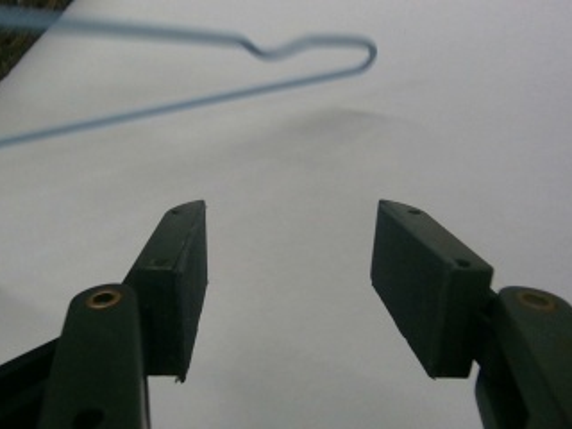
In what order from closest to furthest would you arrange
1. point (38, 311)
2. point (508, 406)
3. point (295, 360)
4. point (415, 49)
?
point (508, 406) < point (295, 360) < point (38, 311) < point (415, 49)

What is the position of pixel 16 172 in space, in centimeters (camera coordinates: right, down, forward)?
(-21.0, -3.3, 28.6)

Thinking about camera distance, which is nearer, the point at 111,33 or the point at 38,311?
the point at 38,311

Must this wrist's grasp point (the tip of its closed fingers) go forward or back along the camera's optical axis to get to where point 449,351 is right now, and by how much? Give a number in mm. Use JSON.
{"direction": "back", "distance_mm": 35}

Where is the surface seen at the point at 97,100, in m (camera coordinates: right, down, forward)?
(-0.156, -0.094, 0.309)

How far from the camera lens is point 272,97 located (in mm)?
277

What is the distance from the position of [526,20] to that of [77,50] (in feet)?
1.19

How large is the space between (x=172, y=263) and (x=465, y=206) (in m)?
0.19

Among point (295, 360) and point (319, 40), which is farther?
point (319, 40)

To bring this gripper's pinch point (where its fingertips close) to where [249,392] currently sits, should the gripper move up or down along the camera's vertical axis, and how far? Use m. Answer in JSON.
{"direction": "down", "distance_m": 0.081}

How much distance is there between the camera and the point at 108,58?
33.2cm

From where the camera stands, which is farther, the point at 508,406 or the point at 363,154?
the point at 363,154

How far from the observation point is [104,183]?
26.7cm

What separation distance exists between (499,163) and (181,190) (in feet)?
0.62

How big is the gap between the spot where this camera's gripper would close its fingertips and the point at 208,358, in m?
0.12

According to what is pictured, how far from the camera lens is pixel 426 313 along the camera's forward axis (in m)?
0.08

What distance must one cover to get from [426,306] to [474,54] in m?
0.24

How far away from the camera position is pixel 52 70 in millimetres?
338

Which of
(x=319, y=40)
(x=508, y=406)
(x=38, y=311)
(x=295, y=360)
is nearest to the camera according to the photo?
(x=508, y=406)

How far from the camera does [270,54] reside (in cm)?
29.8

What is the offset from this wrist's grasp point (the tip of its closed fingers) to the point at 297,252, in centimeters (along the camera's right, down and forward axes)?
(0.6, 1.5, 10.7)

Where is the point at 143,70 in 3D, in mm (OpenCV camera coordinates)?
(-119, -120, 315)

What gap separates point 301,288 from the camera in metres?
0.21

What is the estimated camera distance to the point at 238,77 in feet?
0.96

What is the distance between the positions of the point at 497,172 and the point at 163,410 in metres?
0.22

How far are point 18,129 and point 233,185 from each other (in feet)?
0.68

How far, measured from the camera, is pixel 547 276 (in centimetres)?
19.4
